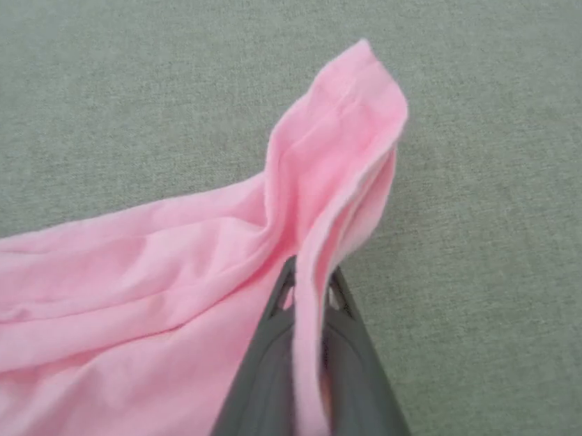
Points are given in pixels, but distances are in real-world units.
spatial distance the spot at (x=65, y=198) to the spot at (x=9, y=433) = 93 millimeters
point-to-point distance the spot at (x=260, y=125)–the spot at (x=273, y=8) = 95 millimeters
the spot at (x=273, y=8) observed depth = 218 millimeters
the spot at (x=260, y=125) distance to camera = 170 millimeters
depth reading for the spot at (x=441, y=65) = 184 millimeters
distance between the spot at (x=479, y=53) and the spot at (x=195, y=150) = 159 millimeters
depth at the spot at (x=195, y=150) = 165 millimeters
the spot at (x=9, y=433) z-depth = 114 millimeters
